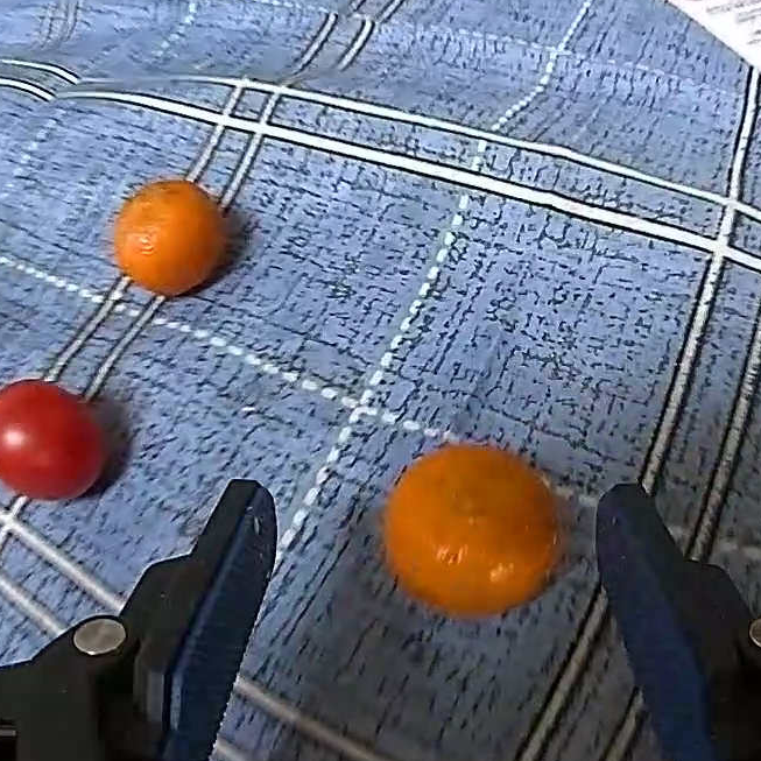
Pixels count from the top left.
How wide must the gripper open to fit around the orange seen at (x=471, y=528) in cm? A rough figure will do.
3
What distance is the worktop seen at (x=528, y=209) from the camera at in cm? A rough figure will do.
20
If you stretched a string from the worktop seen at (x=528, y=209) straight to the orange seen at (x=471, y=528), how long would it be in cm? A rough figure will do.
10
